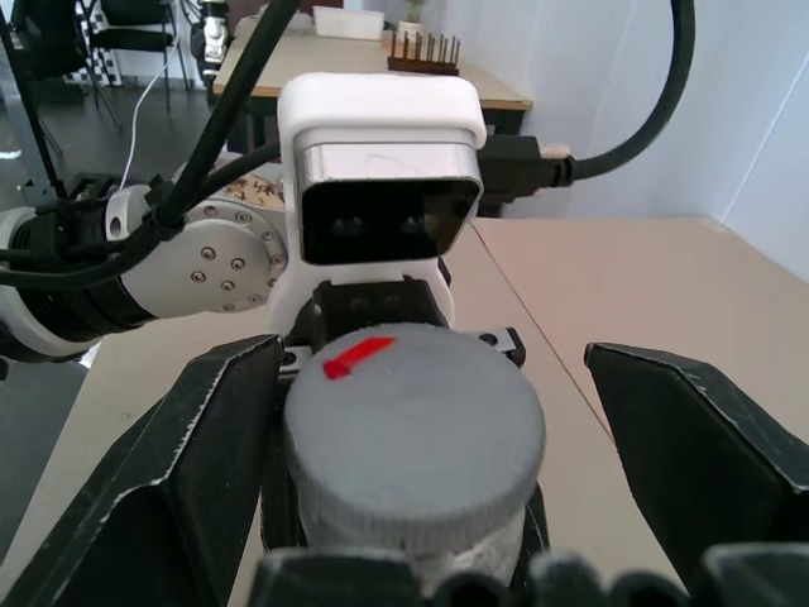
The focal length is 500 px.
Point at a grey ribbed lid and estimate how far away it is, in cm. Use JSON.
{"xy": [415, 423], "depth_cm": 8.5}
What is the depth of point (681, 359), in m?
0.079
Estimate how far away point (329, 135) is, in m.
0.106
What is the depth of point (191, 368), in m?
0.073
